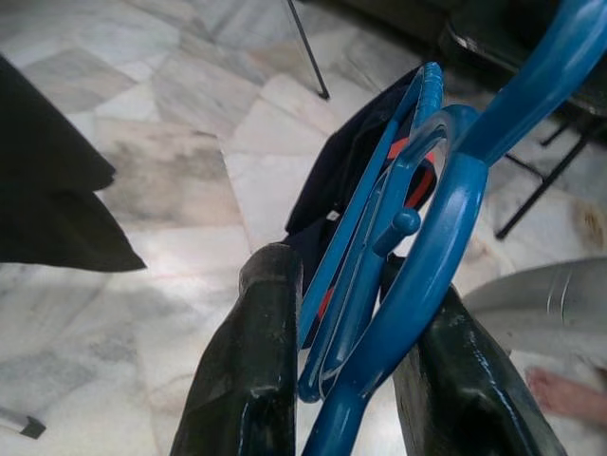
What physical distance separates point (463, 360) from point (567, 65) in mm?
49

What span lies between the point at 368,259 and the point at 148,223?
0.945 meters

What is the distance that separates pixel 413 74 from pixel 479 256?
0.916m

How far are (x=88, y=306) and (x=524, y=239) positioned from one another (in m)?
1.109

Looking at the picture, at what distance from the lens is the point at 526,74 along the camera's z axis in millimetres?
63

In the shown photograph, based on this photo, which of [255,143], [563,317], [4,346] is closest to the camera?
[563,317]

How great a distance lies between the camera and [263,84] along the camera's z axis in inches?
48.61

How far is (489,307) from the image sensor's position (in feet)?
1.439

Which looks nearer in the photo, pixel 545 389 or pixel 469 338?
pixel 469 338

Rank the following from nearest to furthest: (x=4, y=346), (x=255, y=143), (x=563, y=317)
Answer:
1. (x=563, y=317)
2. (x=4, y=346)
3. (x=255, y=143)

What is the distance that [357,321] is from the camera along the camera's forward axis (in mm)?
86

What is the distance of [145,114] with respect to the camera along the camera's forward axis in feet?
3.634

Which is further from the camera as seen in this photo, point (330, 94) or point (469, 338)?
point (330, 94)

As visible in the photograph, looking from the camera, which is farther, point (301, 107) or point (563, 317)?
point (301, 107)

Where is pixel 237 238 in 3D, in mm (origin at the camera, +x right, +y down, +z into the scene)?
(-176, 31, 963)

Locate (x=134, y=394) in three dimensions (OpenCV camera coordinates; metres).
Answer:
(-0.350, 0.336, 0.773)

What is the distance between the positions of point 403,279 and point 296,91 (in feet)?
4.129

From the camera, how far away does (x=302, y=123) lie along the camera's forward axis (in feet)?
3.863

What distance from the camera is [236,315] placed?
0.069 metres

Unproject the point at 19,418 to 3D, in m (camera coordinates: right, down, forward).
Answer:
(-0.523, 0.346, 0.700)

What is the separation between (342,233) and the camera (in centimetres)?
18.0

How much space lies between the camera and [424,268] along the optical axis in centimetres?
6.1

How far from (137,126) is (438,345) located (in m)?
1.175
